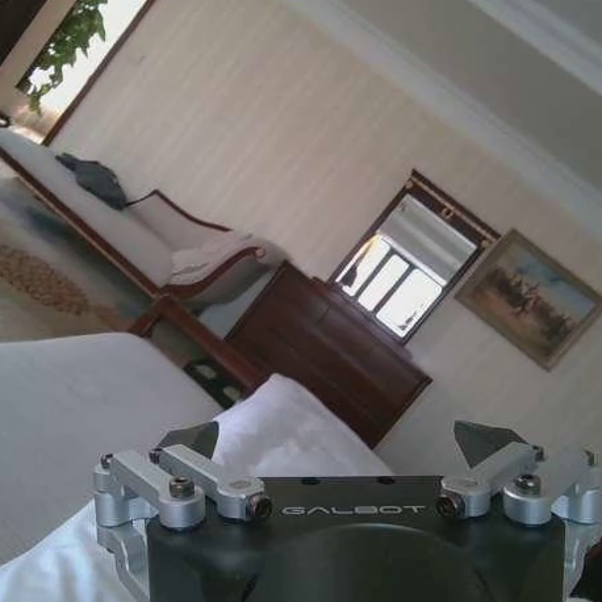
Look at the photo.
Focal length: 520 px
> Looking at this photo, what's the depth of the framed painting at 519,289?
It's roughly 349.3 cm from the lens.
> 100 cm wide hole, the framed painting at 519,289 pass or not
Yes
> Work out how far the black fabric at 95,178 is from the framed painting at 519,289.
I get 291.7 cm.
